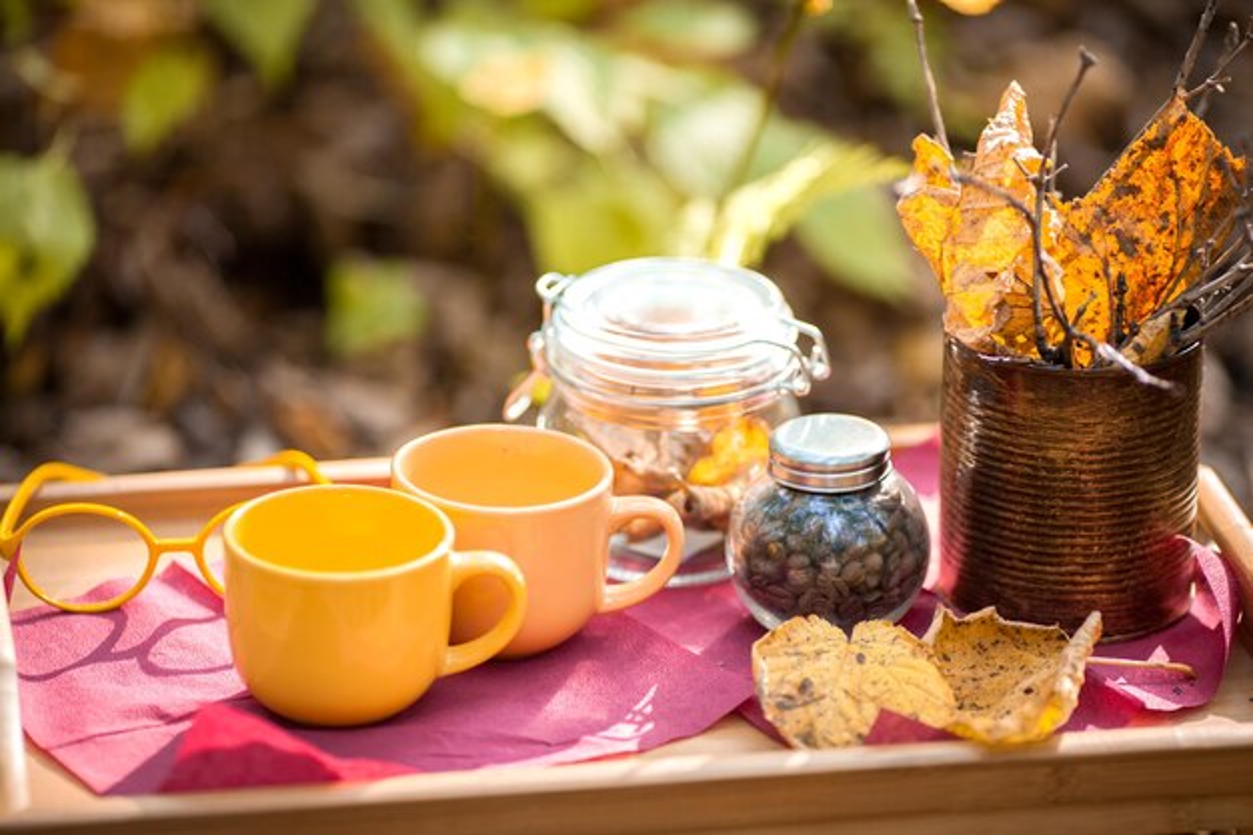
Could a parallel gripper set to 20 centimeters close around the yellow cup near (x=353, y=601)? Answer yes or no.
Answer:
yes
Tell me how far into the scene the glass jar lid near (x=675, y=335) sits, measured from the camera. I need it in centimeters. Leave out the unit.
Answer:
101.0
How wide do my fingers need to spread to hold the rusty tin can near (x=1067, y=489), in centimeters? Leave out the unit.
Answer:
11.1
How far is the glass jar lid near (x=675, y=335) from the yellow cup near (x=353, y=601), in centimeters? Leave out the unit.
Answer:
20.7
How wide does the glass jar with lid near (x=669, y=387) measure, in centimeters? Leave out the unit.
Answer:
13.2
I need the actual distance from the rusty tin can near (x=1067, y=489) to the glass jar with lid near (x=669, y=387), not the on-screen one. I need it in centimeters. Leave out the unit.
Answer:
16.8
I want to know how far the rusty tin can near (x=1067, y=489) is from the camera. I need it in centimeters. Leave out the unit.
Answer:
94.0
